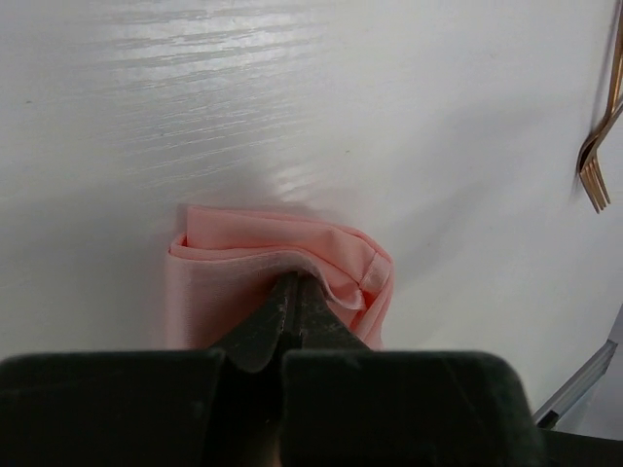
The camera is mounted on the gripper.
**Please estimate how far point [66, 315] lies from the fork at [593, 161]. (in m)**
Close to 0.355 m.

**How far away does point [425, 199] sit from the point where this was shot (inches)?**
It's about 7.7 in away.

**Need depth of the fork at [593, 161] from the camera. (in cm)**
29.5 cm from the camera.

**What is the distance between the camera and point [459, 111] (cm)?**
18.5 cm or so.

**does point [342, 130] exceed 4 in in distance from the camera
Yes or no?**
yes

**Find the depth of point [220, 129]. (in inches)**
4.7 in from the camera.

